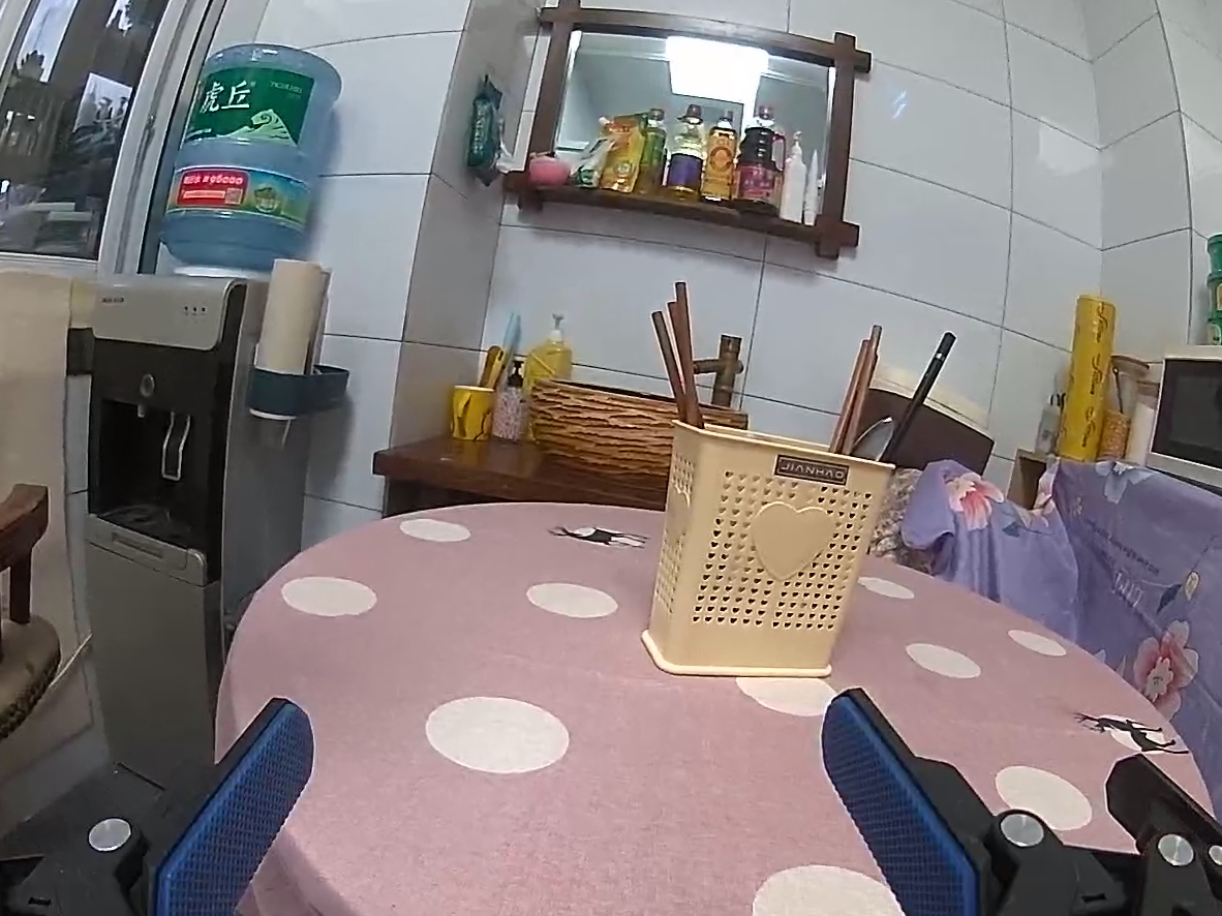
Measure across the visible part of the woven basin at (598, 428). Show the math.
Physical size ≈ 13.1 cm
Edges: (594, 470), (607, 387)
Size in pixels = √((607 − 594)² + (470 − 387)²) = 84 px
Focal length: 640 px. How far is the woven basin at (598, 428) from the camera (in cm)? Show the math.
Distance = focal length × physical size / size in pixels = 640 × 13.1 / 84 = 99.8 cm
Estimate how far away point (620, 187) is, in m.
1.185
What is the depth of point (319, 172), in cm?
97.5
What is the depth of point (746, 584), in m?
0.387
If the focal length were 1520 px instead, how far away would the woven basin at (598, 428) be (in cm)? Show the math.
Distance = focal length × physical size / size in pixels = 1520 × 13.1 / 84 = 237.0 cm
